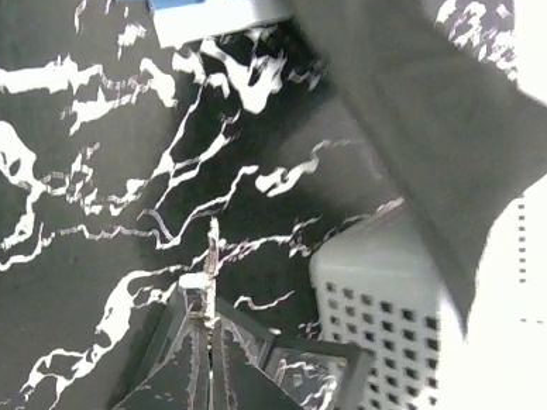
Q: How far away from the viewer does the spot at pixel (312, 274) sit, in cm? No need to be exact. Say it as you would aloud.
A: thirty-three centimetres
Q: Depth reading at the spot at pixel (320, 347), in cm? No need to be exact. Say it as you would aloud.
A: twenty-seven centimetres
Q: How far back from the lens is the spot at pixel (370, 285), in cm? No need to be exact. Say it as you would aloud.
A: twenty-eight centimetres
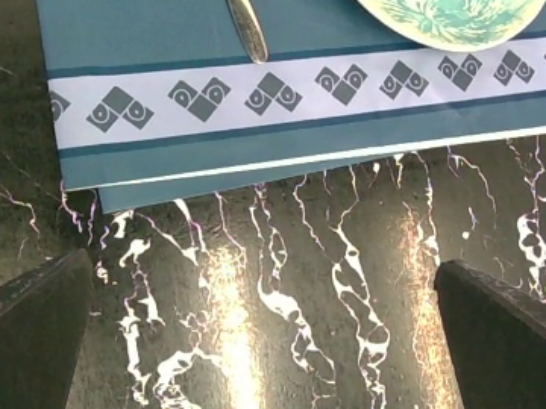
Q: How far away from the viewer does the spot at pixel (379, 321) sit, in cm? No need to be exact. Say it as you would aloud.
A: forty-three centimetres
Q: Depth reading at the spot at pixel (32, 100), in cm? No need to be exact. Say it as you would aloud.
A: thirty-six centimetres
Q: How far back from the lens is the spot at pixel (537, 103), in cm? No need to be exact. Say it as you would aloud.
A: forty-nine centimetres
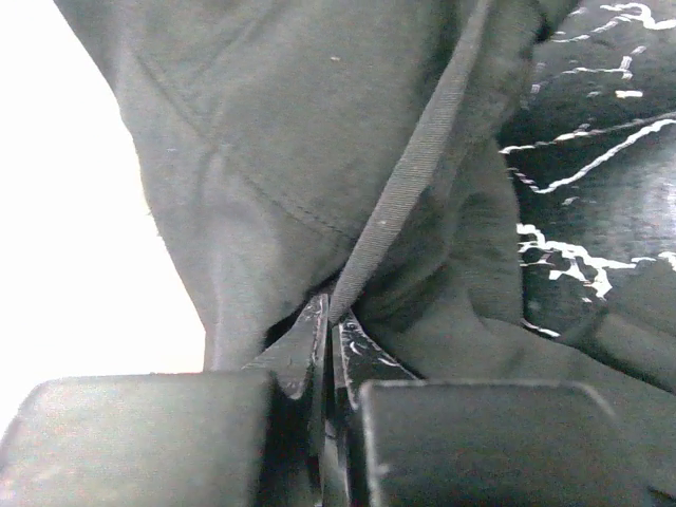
Q: How far away from the viewer does the spot at pixel (290, 351) sit, in cm? No need to be exact. Say it as you would aloud.
A: ten centimetres
Q: Depth reading at the spot at pixel (580, 367), in cm? No need to be exact. Say it as you would aloud.
A: sixteen centimetres
Q: How far back from the lens is the spot at pixel (379, 175), in cm? No need to be exact. Say it as you would aloud.
A: fourteen centimetres
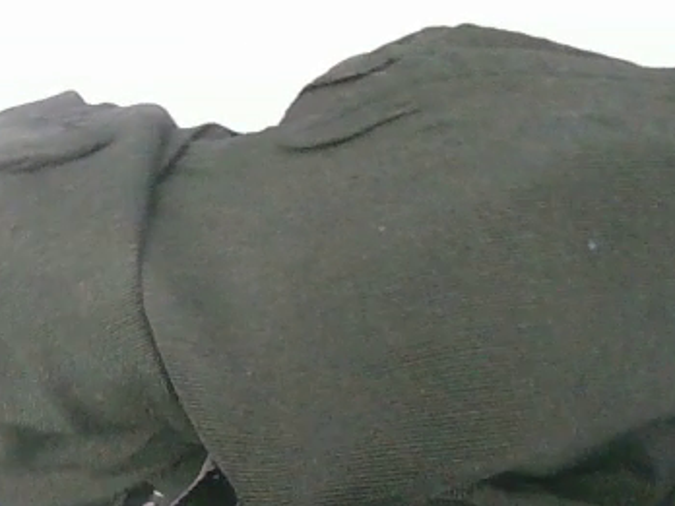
Q: How far away from the viewer does the spot at pixel (138, 361) sit, in cm? No need to be exact. Say it as you would aloud.
A: eleven centimetres
Q: Depth reading at the spot at pixel (158, 419), in cm? No need to be exact. Say it as you would aloud.
A: eleven centimetres
Q: How far back from the lens is the spot at pixel (175, 216), in cm? No need to be exact. Say it as you would aloud.
A: twelve centimetres
